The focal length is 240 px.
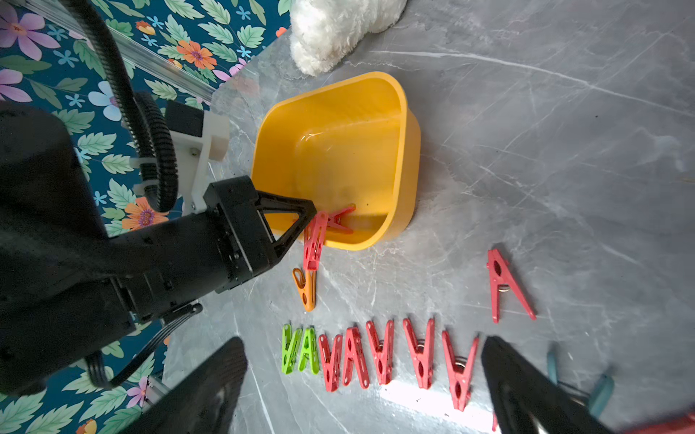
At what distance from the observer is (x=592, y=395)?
164 millimetres

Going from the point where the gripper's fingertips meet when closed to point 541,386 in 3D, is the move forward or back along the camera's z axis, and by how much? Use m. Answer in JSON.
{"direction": "back", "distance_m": 0.029}

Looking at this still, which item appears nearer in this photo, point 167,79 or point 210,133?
point 210,133

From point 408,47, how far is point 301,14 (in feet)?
0.466

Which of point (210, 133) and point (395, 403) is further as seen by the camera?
point (395, 403)

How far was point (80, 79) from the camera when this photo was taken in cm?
55.8

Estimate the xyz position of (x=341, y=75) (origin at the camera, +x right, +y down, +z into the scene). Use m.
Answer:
(-0.022, -0.199, 0.379)

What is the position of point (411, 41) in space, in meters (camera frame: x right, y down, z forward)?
(0.071, -0.205, 0.313)

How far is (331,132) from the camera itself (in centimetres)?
34.4

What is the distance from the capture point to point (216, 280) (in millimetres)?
153

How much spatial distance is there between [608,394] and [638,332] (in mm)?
42

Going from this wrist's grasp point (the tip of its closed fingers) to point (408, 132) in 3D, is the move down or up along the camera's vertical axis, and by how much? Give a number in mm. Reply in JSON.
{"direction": "up", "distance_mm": 116}

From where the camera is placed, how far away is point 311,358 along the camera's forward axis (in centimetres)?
30.2

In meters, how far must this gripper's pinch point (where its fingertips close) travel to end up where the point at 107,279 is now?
0.124

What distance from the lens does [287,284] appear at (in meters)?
0.363

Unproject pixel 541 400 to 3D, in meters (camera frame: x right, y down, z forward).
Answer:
(0.048, 0.045, 0.062)

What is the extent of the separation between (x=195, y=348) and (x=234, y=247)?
0.468 m

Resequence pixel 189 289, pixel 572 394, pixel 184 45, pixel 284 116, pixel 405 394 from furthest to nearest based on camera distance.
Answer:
pixel 184 45 > pixel 284 116 > pixel 405 394 > pixel 572 394 > pixel 189 289

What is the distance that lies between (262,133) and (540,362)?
0.376 meters

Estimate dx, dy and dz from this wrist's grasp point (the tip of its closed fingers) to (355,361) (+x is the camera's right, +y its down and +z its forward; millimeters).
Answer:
(-1, 99, 166)

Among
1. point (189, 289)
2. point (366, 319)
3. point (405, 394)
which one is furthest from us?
point (366, 319)

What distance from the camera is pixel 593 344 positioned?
168mm

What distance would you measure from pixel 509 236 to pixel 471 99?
0.449 feet

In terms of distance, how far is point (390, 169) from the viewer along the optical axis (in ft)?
0.921

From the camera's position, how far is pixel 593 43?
0.663 feet

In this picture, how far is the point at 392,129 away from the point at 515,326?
216mm

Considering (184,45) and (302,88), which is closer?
(302,88)
